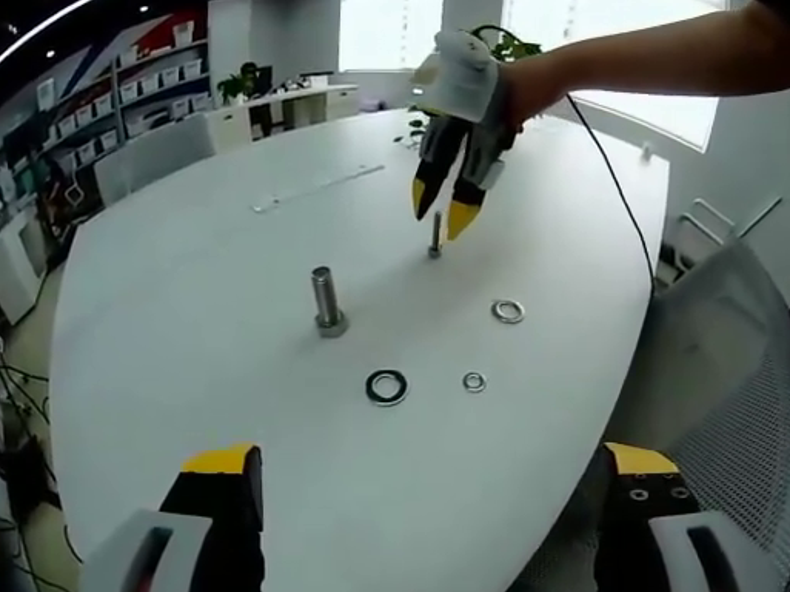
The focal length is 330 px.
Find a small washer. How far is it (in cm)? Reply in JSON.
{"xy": [379, 375], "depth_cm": 26.9}
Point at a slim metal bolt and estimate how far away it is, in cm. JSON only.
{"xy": [331, 321], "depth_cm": 29.3}
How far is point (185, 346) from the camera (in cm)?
27.6
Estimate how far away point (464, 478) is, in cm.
20.6
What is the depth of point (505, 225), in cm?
47.8
